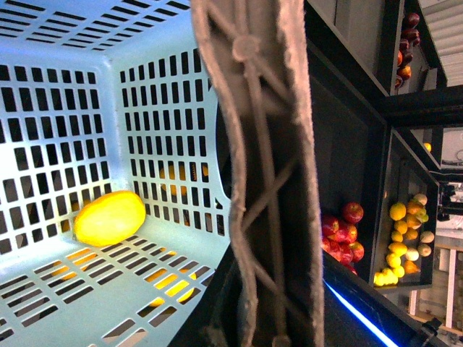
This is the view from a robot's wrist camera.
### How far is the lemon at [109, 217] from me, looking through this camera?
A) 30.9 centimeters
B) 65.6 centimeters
A) 30.9 centimeters

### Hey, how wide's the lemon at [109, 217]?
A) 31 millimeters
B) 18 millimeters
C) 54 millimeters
C) 54 millimeters

